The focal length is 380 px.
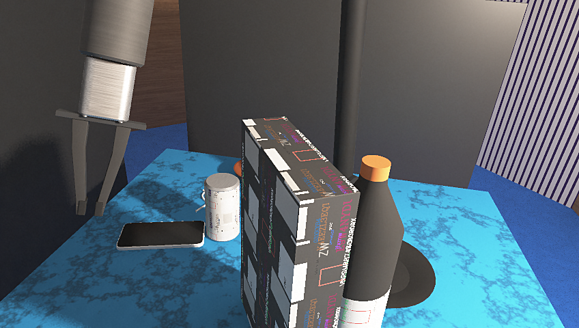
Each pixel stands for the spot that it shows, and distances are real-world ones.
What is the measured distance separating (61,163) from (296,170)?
74.6cm

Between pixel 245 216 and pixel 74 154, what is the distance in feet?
0.726

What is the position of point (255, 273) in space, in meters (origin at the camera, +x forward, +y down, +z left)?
(0.509, 0.146, 0.046)

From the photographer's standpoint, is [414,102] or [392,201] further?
[414,102]

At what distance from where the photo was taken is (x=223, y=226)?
0.723m

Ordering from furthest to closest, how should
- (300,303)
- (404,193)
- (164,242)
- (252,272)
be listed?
(404,193), (164,242), (252,272), (300,303)

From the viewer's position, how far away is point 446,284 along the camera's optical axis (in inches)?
26.80

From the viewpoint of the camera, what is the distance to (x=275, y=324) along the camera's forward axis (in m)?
0.442

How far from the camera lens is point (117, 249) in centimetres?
70.6

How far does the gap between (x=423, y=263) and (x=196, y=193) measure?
514 mm

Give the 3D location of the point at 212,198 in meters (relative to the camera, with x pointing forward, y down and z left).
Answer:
(0.696, 0.063, 0.140)

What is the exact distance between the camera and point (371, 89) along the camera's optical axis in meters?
1.085

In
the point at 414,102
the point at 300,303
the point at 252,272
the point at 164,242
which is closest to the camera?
the point at 300,303

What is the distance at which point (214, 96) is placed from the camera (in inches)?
46.28

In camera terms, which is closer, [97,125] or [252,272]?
[252,272]

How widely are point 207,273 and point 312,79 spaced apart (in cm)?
64.9

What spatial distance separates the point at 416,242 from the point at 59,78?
2.784ft

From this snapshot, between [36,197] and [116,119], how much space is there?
22.53 inches

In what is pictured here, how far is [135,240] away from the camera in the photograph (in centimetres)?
72.1

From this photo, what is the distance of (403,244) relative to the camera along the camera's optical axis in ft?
2.454

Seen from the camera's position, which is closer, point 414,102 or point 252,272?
point 252,272

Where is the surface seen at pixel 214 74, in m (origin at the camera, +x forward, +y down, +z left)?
(1.145, -0.267, 0.226)

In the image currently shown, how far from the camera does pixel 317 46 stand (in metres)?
1.057
